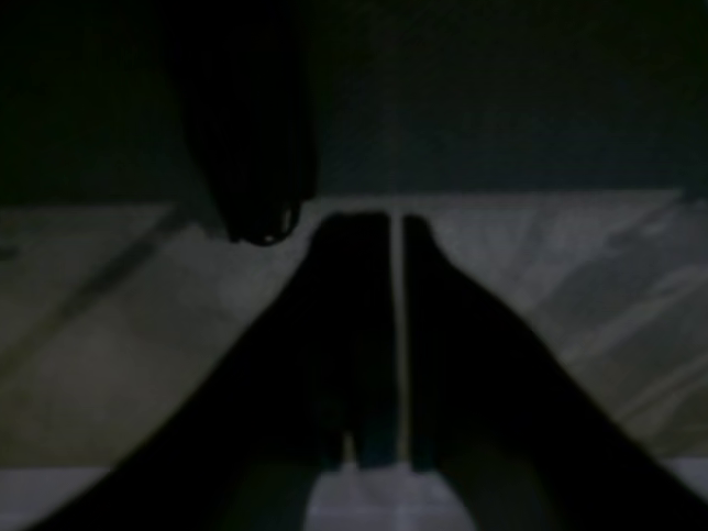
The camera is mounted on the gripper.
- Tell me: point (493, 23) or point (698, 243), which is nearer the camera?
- Point (493, 23)
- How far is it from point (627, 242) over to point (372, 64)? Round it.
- 21 centimeters
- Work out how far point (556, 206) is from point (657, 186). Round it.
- 6 centimeters
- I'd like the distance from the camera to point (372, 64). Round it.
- 34 centimeters
